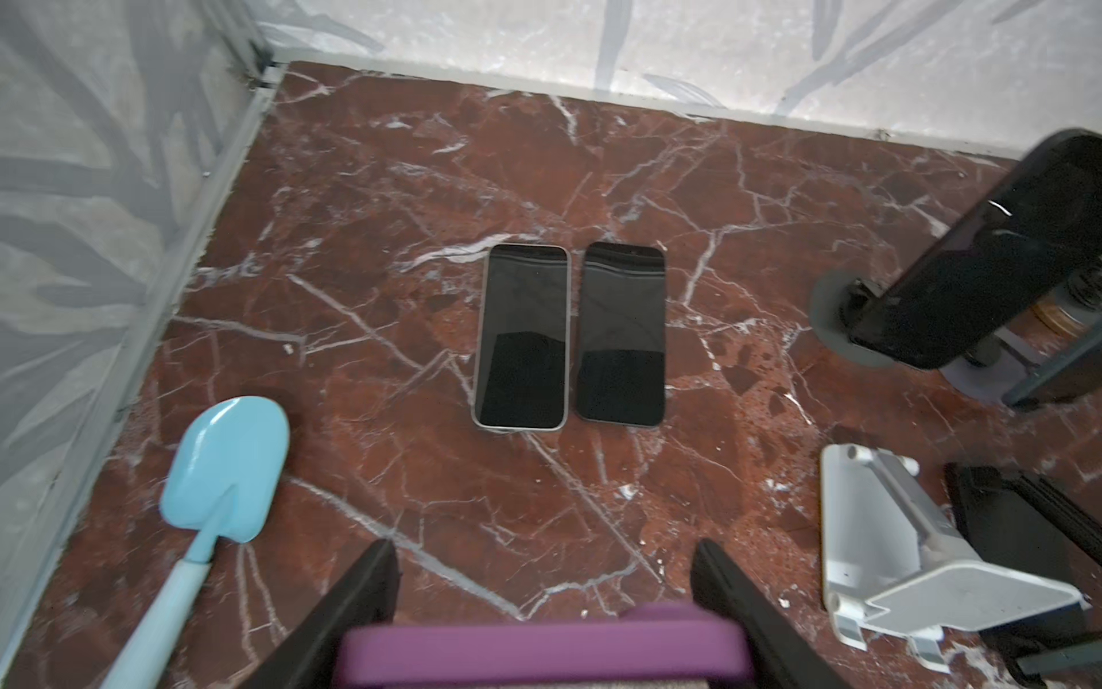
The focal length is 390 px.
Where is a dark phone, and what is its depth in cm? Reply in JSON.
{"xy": [621, 309], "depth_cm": 32.2}
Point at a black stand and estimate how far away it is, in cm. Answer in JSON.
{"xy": [1000, 529], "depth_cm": 28.3}
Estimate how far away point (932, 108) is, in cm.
41.7
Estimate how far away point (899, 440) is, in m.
0.307
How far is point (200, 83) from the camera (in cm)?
39.4
